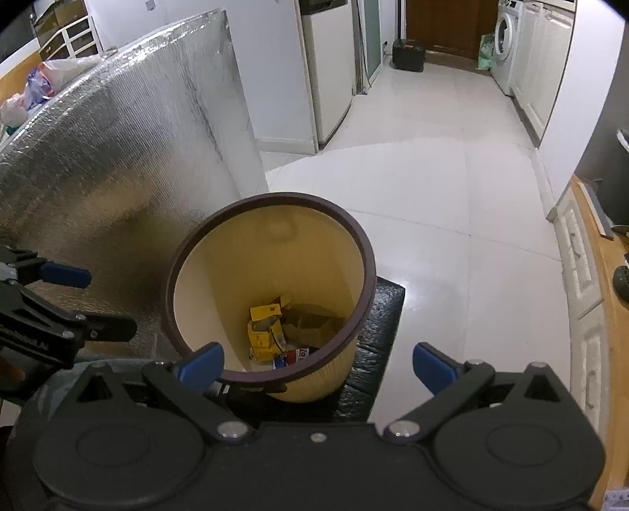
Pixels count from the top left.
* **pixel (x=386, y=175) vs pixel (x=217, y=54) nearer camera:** pixel (x=217, y=54)
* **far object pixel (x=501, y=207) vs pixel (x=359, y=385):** pixel (x=501, y=207)
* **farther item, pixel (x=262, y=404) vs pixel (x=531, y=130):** pixel (x=531, y=130)
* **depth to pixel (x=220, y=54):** 15.0 inches
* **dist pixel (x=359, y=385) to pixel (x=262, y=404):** 7.0 inches
